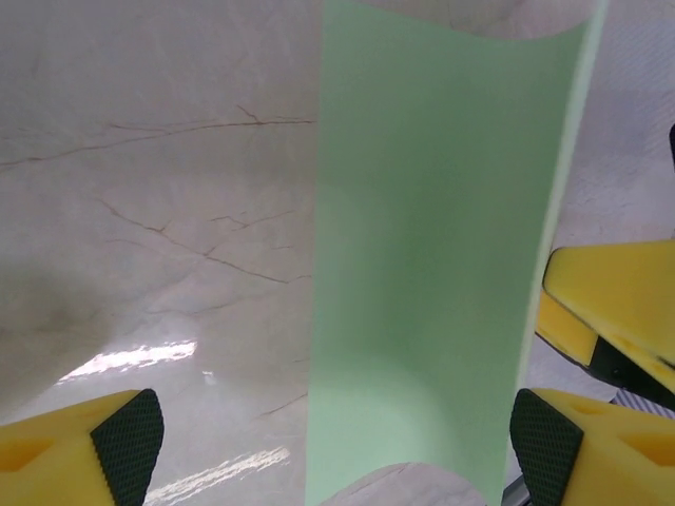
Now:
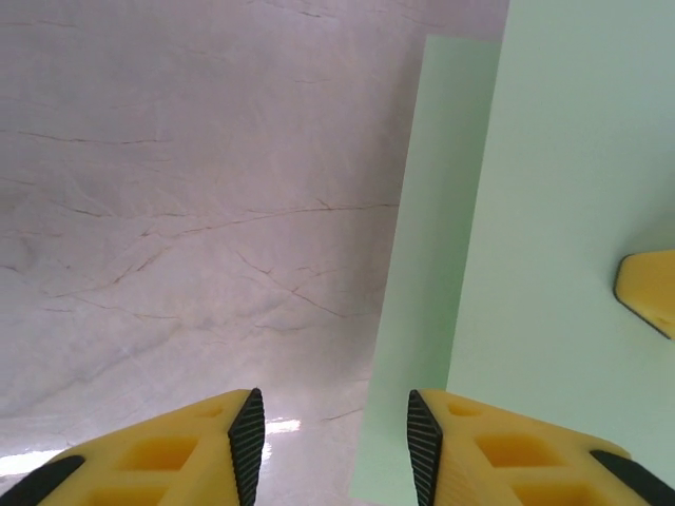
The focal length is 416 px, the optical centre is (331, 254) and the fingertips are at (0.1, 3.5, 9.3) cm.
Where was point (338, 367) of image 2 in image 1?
[279, 348]
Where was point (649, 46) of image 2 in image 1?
out of view
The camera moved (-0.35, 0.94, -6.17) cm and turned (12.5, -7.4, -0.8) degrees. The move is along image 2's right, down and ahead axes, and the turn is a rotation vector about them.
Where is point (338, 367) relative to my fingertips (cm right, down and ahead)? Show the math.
In image 1: (279, 348)
Lens distortion: small
With the camera's turn undone = (279, 348) rotated by (-12.5, 7.4, 0.8) degrees = (329, 448)
Parallax in y = 448 - 367 = 81 px
Pixels from centre = 448 - 254 = 194 px
Depth = (focal length * move down - pixels from centre * move ahead) / parallax = (416 * 0.94 - 194 * (-6.17)) / 81 = (391.04 - (-1196.98)) / 81 = 1588.02 / 81 = 19.6 cm
Right of the camera = (x - centre x) * depth / focal length = (338 - 331) * 19.6 / 416 = 0.3 cm
Down from the camera = (y - centre y) * depth / focal length = (367 - 254) * 19.6 / 416 = 5.3 cm
From the fingertips = (right, down, depth) - fingertips = (0.3, 5.3, 19.6) - (0.1, 3.5, 9.3) = (0.2, 1.8, 10.3) cm
Between the fingers? no
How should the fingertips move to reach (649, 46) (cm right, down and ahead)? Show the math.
In image 1: out of view, so can't triangulate
Depth by eye: about 13.8 cm
Right of the camera: about 10.7 cm
Down from the camera: about -7.0 cm
From the fingertips = (right, down, depth) - fingertips = (10.7, -7.0, 13.8) - (0.1, 3.5, 9.3) = (10.6, -10.5, 4.5) cm
Between the fingers? no
